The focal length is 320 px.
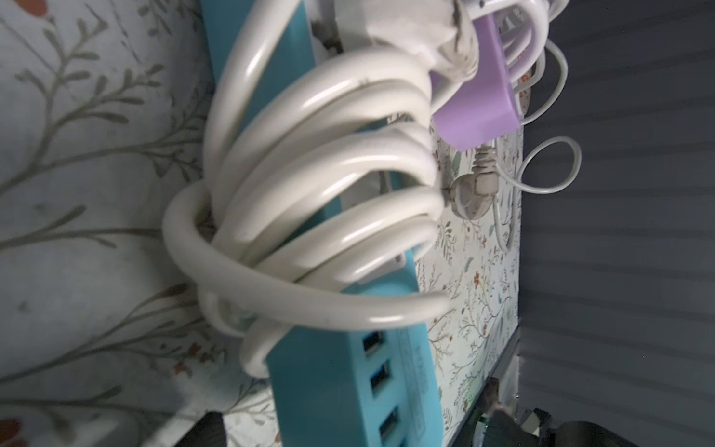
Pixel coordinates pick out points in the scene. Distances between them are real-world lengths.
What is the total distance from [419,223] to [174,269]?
7.3cm

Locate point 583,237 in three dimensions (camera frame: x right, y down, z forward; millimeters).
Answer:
(378, 24, 547)

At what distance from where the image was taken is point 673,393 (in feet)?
1.613

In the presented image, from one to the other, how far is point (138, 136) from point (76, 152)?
15mm

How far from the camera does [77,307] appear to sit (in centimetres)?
7.7

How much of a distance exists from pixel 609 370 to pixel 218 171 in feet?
2.271

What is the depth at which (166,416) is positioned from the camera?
0.094m

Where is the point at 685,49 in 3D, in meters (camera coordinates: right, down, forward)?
(0.453, -0.224, 0.467)

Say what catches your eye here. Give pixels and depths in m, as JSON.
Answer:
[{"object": "blue strip", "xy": [341, 431], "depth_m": 0.078}]

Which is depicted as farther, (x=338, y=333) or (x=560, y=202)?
(x=560, y=202)

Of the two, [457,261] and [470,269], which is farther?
[470,269]

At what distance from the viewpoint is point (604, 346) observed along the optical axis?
0.538 m

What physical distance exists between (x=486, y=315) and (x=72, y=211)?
0.415 m

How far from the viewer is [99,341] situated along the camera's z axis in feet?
0.264

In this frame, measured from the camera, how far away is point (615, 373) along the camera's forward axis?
53.3 centimetres

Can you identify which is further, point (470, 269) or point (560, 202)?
point (560, 202)

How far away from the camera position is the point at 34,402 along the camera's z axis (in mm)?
70

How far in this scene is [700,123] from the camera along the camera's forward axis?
1.514 feet
